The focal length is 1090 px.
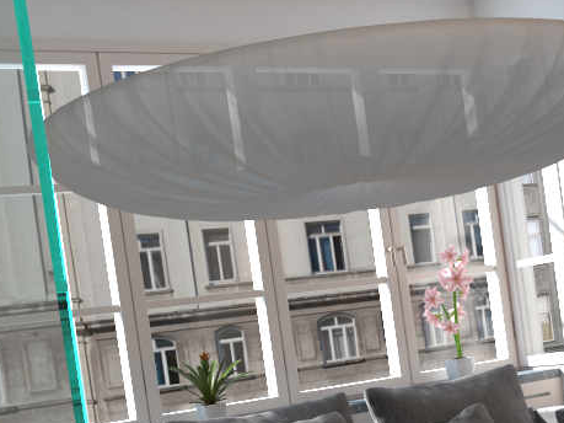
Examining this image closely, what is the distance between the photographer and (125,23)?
5008 millimetres

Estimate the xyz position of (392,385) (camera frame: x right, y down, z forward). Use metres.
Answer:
(0.54, 0.85, 5.30)

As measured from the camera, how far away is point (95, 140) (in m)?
2.21

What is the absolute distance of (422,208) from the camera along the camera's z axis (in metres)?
54.5

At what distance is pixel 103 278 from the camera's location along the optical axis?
55.2 m

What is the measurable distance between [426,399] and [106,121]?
9.33ft

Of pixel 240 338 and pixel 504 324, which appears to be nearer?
pixel 504 324

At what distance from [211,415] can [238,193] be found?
243cm

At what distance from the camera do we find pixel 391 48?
1.94 m

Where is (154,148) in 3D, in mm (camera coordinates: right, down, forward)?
(-244, -118, 2167)

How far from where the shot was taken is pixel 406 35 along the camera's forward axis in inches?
76.5

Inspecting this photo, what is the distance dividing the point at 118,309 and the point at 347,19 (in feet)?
6.15

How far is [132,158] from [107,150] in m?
0.05

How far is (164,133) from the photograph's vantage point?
2.12 metres

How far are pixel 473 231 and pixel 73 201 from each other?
1999 centimetres

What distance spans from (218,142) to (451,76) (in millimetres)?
455

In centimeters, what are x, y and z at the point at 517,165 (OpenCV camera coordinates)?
(54, -11, 251)

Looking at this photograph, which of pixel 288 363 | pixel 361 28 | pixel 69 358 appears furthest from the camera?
pixel 288 363

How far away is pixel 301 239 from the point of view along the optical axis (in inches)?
2157

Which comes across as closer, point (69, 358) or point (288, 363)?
point (69, 358)

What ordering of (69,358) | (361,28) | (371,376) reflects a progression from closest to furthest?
(69,358)
(361,28)
(371,376)

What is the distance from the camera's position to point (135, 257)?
15.8ft

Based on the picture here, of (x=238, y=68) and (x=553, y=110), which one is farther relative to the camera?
(x=553, y=110)
